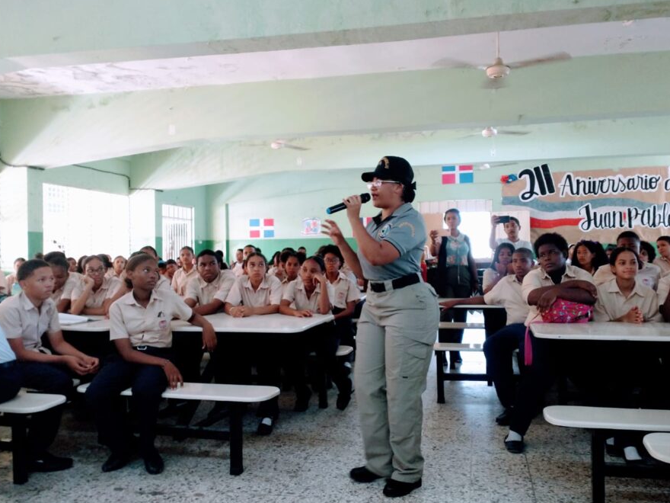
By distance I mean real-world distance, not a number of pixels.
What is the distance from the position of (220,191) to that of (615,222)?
9.55 m

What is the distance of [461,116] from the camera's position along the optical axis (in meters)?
6.71

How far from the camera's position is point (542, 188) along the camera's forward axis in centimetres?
1144

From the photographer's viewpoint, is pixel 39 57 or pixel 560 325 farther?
pixel 39 57

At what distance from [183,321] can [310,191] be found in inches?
462

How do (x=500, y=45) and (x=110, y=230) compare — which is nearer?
(x=500, y=45)

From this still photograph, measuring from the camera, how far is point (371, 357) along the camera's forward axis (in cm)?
281

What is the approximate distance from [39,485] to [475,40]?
508 centimetres

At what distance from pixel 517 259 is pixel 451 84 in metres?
3.07

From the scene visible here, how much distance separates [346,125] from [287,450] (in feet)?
14.5

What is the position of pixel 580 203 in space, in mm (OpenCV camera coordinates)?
(4553, -884, 11294)

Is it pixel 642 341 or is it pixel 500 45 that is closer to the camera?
pixel 642 341

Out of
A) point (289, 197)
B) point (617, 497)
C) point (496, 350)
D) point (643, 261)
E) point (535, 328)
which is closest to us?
point (617, 497)

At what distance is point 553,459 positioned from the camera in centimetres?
322

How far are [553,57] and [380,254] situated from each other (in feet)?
11.9

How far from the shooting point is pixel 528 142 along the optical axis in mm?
9915

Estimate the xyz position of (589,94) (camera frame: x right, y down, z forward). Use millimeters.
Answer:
(2652, -1638, 6328)

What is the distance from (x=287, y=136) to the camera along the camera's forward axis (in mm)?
7253

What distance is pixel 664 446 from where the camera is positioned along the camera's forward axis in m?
2.20

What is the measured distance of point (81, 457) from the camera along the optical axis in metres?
3.34

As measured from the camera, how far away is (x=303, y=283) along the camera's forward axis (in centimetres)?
456

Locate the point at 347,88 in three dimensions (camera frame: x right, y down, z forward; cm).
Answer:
(14, -188, 699)

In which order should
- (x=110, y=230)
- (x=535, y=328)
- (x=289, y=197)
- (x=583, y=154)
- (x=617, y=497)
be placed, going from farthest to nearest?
1. (x=289, y=197)
2. (x=110, y=230)
3. (x=583, y=154)
4. (x=535, y=328)
5. (x=617, y=497)
